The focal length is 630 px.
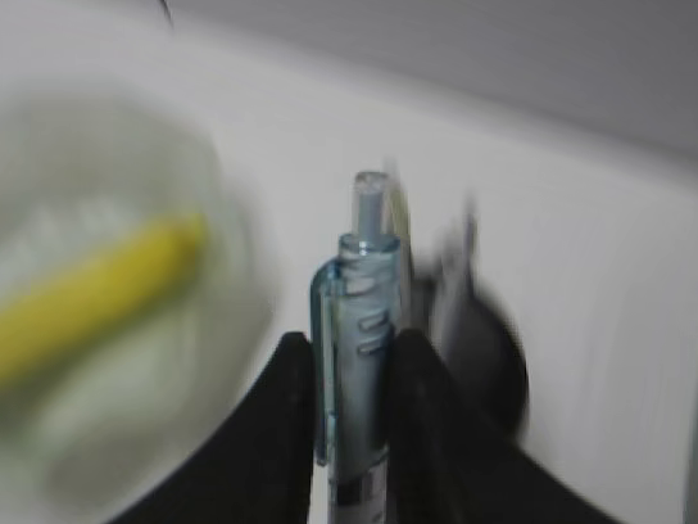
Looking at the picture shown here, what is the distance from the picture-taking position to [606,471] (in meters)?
0.266

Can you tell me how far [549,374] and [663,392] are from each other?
0.049 m

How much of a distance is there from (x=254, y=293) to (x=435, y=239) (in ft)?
0.301

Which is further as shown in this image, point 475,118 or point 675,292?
point 475,118

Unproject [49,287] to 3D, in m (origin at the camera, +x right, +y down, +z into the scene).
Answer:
(-0.119, 0.010, 0.254)

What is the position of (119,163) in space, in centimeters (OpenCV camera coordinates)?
(-11.9, -5.1, 32.9)

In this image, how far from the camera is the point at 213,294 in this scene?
30.5cm

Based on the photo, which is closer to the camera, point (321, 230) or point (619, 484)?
point (619, 484)

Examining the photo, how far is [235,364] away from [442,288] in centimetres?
10.2

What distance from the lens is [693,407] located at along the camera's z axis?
0.894 feet

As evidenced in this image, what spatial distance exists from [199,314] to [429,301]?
10.9 cm

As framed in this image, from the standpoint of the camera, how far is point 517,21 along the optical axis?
0.308 metres

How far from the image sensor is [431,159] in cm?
32.2

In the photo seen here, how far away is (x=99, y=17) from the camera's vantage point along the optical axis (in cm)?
36.6

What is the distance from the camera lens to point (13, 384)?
0.266 m

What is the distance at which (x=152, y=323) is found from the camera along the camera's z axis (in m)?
0.290

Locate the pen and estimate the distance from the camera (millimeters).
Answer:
(356, 353), 107 millimeters

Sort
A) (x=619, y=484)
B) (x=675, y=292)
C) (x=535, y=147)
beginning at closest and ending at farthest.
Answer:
(x=619, y=484) < (x=675, y=292) < (x=535, y=147)
